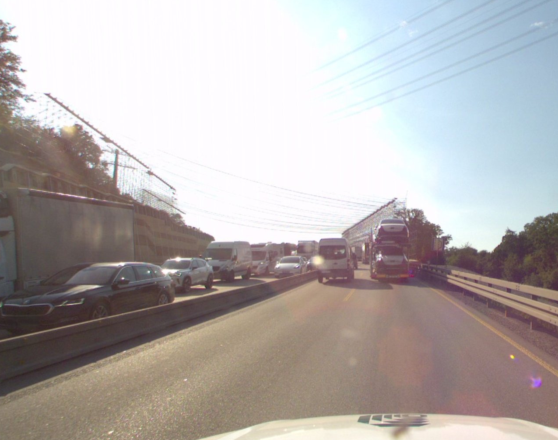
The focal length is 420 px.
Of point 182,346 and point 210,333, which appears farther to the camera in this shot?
point 210,333

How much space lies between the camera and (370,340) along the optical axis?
24.1ft

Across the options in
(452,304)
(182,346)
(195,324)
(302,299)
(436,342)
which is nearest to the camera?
(436,342)

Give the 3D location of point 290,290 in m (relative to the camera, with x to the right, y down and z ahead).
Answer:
(0.70, 3.24, 20.14)

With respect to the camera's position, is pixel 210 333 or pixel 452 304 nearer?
pixel 210 333

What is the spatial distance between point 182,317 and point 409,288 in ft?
38.4

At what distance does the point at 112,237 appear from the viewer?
52.2 ft

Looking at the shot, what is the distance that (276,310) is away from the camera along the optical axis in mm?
12589

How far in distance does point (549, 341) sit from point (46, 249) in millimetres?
12598

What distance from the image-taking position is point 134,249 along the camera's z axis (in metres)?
17.1

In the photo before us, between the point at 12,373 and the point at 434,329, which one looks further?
the point at 434,329

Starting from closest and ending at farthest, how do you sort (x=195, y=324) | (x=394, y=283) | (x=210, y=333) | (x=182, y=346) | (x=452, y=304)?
(x=182, y=346) < (x=210, y=333) < (x=195, y=324) < (x=452, y=304) < (x=394, y=283)

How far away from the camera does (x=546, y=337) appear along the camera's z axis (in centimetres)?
687

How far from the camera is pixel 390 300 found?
14100 mm

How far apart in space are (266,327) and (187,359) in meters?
2.95

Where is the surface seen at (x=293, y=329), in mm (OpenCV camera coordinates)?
(359, 2287, 9093)

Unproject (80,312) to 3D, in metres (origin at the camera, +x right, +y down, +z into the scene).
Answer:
(-3.80, 1.89, 9.76)

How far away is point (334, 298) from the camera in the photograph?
1544 cm

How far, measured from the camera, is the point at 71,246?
46.1ft

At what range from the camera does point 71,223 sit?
14102mm

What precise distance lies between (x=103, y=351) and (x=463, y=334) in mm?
6297

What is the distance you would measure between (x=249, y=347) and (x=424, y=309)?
6090 millimetres

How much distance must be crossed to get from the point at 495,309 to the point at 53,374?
1012 cm
